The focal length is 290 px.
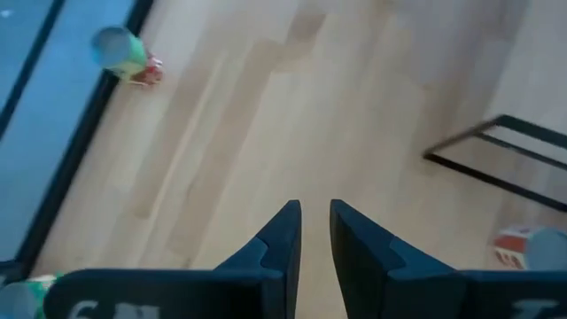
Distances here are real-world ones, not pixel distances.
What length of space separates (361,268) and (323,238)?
1.168 feet

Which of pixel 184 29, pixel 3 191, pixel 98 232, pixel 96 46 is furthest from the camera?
pixel 3 191

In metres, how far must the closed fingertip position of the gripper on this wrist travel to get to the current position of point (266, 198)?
0.326

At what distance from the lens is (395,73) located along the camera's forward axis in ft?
1.427

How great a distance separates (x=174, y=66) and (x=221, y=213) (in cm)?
25.6

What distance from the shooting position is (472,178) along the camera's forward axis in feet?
1.325

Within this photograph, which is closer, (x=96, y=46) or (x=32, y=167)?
(x=96, y=46)

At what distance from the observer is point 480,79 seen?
421 millimetres

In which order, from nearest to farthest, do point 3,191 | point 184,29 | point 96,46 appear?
point 96,46 < point 184,29 < point 3,191

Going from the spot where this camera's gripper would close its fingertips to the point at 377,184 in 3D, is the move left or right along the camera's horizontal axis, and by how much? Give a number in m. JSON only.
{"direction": "right", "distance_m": 0.123}

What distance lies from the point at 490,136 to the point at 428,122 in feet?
0.531

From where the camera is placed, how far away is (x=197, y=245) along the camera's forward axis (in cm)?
43.2

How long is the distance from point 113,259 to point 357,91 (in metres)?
0.457

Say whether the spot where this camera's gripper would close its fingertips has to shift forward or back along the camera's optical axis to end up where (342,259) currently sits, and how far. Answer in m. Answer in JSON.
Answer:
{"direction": "back", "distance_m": 0.023}

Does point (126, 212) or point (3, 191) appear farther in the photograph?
point (3, 191)

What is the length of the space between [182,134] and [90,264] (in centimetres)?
24.9

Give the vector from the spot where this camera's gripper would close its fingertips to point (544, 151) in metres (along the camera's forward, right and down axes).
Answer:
(0.168, 0.243, -0.031)

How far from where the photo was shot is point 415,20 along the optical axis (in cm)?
44.3

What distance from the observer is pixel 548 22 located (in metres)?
0.421

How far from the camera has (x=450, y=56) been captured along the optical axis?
1.409 feet

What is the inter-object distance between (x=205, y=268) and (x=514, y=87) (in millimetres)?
527

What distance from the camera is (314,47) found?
1.489ft

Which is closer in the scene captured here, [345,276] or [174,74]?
[345,276]

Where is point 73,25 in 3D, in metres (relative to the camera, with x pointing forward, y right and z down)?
(1.482, -1.114, -0.720)

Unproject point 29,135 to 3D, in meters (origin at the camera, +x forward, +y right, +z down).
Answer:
(1.411, -1.276, -0.138)

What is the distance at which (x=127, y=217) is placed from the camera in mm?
449

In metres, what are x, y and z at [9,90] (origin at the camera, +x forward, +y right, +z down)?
(1.459, -1.422, -0.370)
